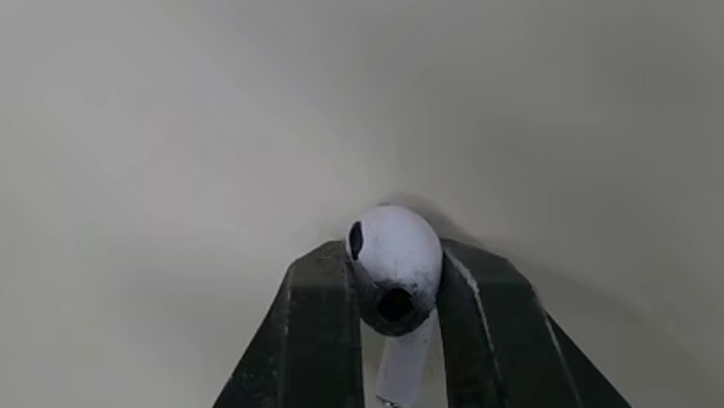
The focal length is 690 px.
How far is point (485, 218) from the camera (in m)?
0.10
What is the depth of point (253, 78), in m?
0.11
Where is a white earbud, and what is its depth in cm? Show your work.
Position in the image: (396, 268)
Edge pixels: (385, 204), (421, 380)
Apparent size = √((421 − 385)² + (380 − 204)²) = 180 px
True size ≈ 2.6 cm
Depth = focal length × true size ÷ apparent size = 690 × 2.6 ÷ 180 = 10.0 cm
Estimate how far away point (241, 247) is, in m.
0.11
